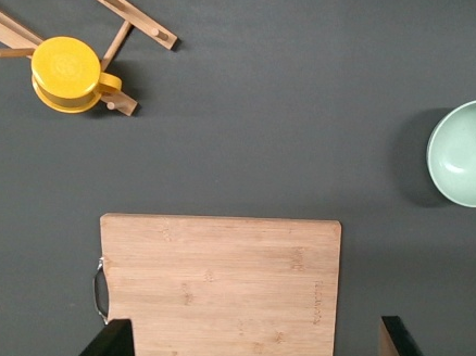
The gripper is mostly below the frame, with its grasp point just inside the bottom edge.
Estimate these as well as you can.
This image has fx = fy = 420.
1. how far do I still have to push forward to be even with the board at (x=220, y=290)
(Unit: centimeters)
I'd say 42.3 centimeters.
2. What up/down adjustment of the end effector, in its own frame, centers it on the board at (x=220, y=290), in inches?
It's 4.9 inches down in the gripper's frame.
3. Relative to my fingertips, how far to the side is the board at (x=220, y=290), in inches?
3.2 inches to the left, roughly.
